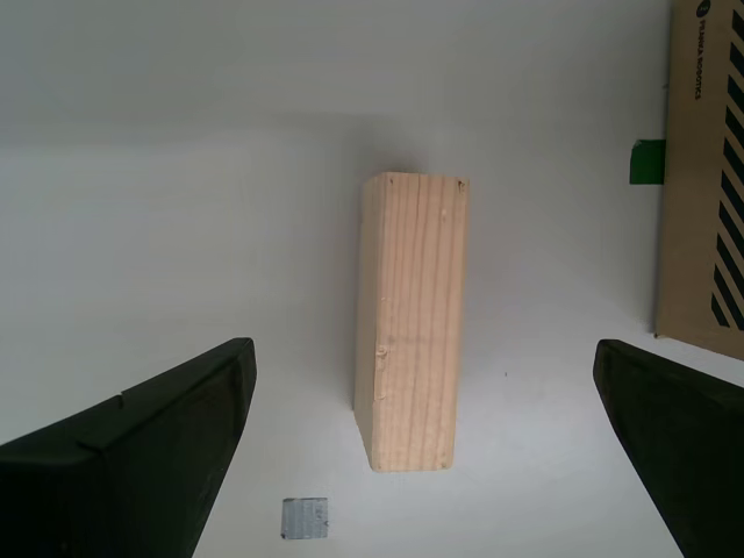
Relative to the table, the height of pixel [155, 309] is 0 in.
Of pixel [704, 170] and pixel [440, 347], pixel [704, 170] is lower.
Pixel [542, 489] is 0 in above the table.
